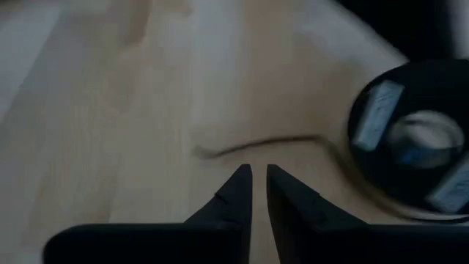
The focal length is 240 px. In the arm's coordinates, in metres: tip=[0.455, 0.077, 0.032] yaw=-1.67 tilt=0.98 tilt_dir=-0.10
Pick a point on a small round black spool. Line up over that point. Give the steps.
Small round black spool: pixel (434, 80)
Going straight down, the gripper lands at: (256, 197)
Offset right in the picture ~ 0.079 m
Offset up in the picture ~ 0.034 m
Picture right, in the arm's axes = (cos(yaw), sin(yaw)) = (cos(-1.67), sin(-1.67)) = (-0.099, -0.995)
Picture up, in the arm's axes = (-sin(yaw), cos(yaw)) = (0.995, -0.099)
Move = offset right * picture right + offset up * picture up = 0.079 * (-0.099, -0.995) + 0.034 * (0.995, -0.099) = (0.026, -0.082) m
Goal = tip + move = (0.455, 0.077) + (0.026, -0.082) = (0.481, -0.005) m
Distance to move = sqrt(0.026**2 + (-0.082)**2) = 0.086 m
Already lined up (within 0.02 m)? 0.086 >= 0.02, so no
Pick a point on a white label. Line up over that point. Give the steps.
White label: pixel (386, 92)
Going straight down, the gripper lands at: (256, 197)
Offset right in the picture ~ 0.060 m
Offset up in the picture ~ 0.033 m
Picture right, in the arm's axes = (cos(yaw), sin(yaw)) = (cos(-1.67), sin(-1.67)) = (-0.099, -0.995)
Picture up, in the arm's axes = (-sin(yaw), cos(yaw)) = (0.995, -0.099)
Move = offset right * picture right + offset up * picture up = 0.060 * (-0.099, -0.995) + 0.033 * (0.995, -0.099) = (0.027, -0.063) m
Goal = tip + move = (0.455, 0.077) + (0.027, -0.063) = (0.482, 0.014) m
Distance to move = sqrt(0.027**2 + (-0.063)**2) = 0.069 m
Already lined up (within 0.02 m)? 0.069 >= 0.02, so no
